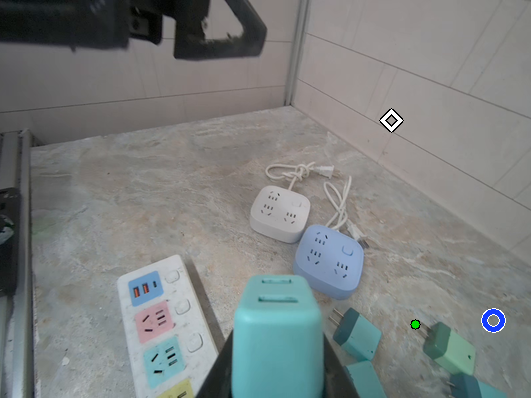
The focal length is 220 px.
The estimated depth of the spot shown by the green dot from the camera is 0.302m.
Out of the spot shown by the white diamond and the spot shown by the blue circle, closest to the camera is the spot shown by the blue circle.
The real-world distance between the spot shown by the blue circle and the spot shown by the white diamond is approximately 0.448m.
